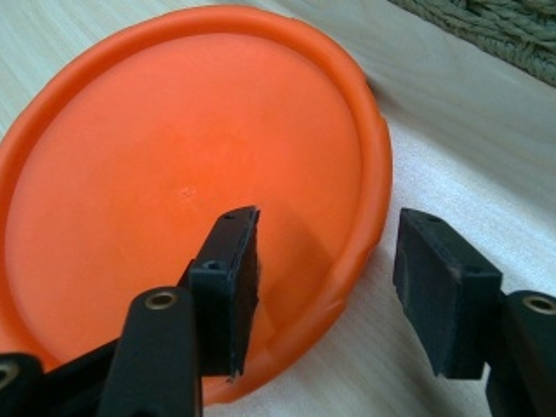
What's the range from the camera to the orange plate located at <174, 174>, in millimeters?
147 millimeters.
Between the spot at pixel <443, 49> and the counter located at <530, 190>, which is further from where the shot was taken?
The spot at pixel <443, 49>.
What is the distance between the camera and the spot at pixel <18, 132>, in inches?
6.0 inches.
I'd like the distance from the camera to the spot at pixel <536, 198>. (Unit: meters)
0.114 meters.
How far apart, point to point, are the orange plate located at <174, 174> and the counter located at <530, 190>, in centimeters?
12.3 centimeters.
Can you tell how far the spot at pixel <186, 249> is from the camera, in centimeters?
13.5 centimeters.
